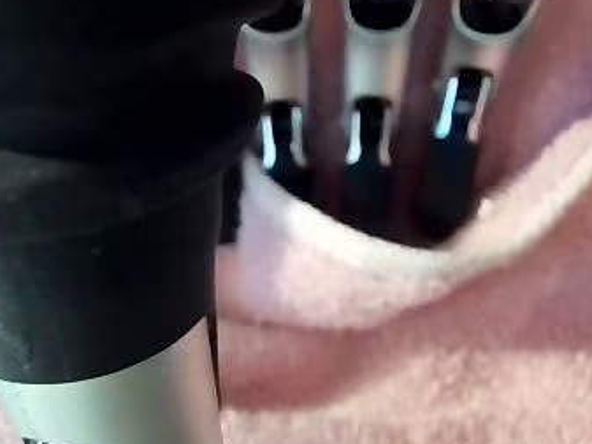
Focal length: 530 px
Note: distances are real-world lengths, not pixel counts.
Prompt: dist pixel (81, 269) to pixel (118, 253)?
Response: Straight line: 0.4 centimetres.

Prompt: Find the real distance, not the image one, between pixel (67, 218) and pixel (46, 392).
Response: Best guess: 2.4 centimetres.

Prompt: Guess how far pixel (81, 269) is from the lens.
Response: Close to 6.5 centimetres.

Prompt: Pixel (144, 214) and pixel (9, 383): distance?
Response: Best guess: 2.7 centimetres.

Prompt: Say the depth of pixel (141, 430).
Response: Depth: 7.5 centimetres.

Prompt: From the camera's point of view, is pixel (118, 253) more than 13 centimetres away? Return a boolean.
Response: False

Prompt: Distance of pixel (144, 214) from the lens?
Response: Its depth is about 6.4 centimetres.

